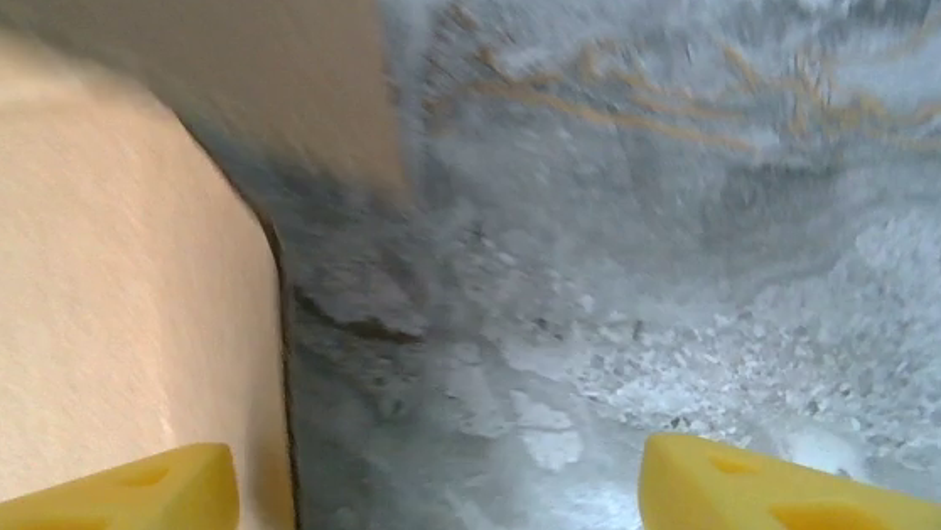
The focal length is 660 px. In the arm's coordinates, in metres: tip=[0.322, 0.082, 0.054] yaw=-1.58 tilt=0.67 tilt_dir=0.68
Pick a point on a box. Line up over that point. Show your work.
Box: at (59, 323)
Going straight down, the gripper lands at: (535, 406)
Gap right in the image ≈ -0.123 m
Gap up in the image ≈ 0.015 m
Image right, in the arm's axes = (cos(yaw), sin(yaw)) = (cos(-1.58), sin(-1.58)) = (-0.009, -1.000)
Image up, in the arm's axes = (-sin(yaw), cos(yaw)) = (1.000, -0.009)
Move = gap right · image right + gap up · image up = -0.123 · (-0.009, -1.000) + 0.015 · (1.000, -0.009) = (0.016, 0.123) m
New position = tip + move = (0.322, 0.082) + (0.016, 0.123) = (0.338, 0.205) m
Distance to move = √(0.016² + 0.123²) = 0.124 m
Lined up before moving (within 0.02 m)? 0.124 ≥ 0.02, so no
